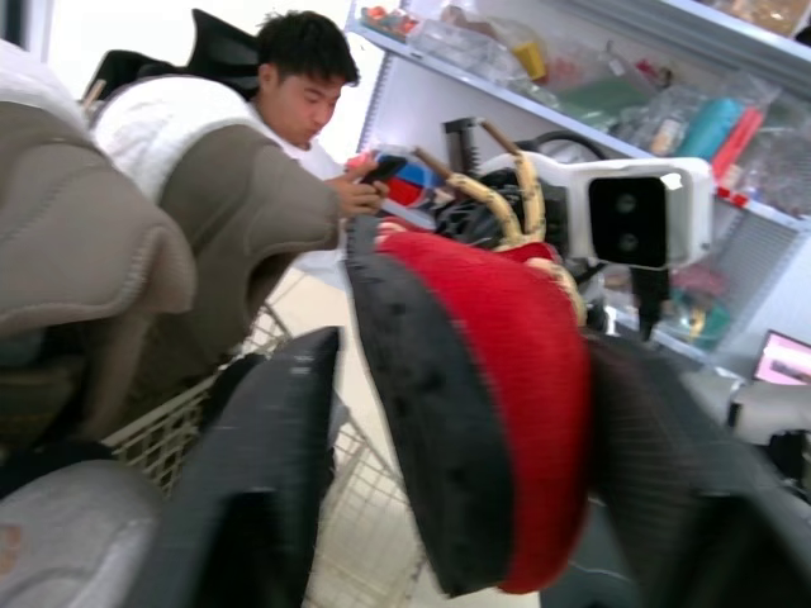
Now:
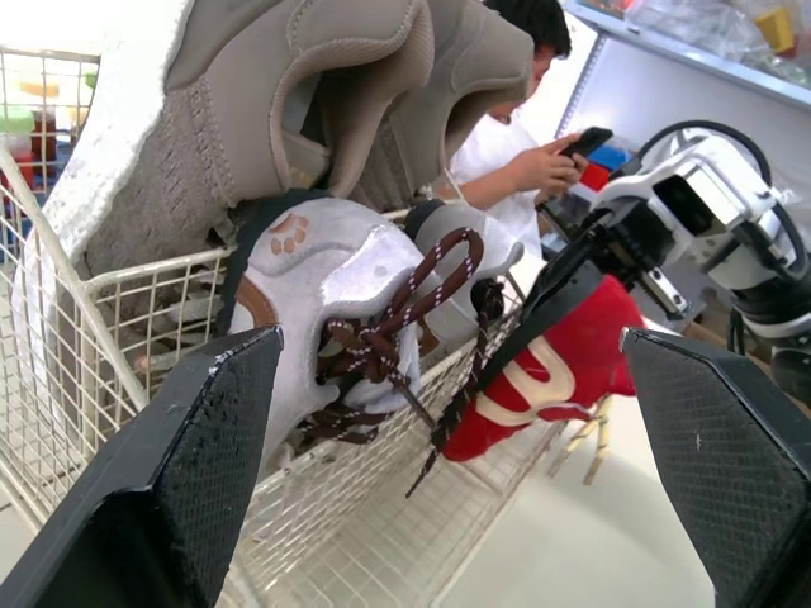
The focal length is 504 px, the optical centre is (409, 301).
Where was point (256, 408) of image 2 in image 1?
on the gripper
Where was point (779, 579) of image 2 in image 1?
on the gripper
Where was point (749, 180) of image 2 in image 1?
moved
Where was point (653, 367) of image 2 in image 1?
on the gripper
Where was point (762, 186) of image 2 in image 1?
moved
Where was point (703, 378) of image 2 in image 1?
on the gripper
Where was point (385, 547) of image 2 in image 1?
out of view
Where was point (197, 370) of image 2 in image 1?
on the gripper
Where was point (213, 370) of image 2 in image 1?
on the gripper
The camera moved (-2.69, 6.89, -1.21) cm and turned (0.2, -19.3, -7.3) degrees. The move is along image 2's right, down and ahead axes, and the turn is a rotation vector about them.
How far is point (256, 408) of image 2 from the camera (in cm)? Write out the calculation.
Match in image 1: it moves with the camera, so can't triangulate
Depth by eye ~ 8.9 cm
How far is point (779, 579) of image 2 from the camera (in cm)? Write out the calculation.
Match in image 1: it moves with the camera, so can't triangulate
Depth by eye ~ 6.3 cm
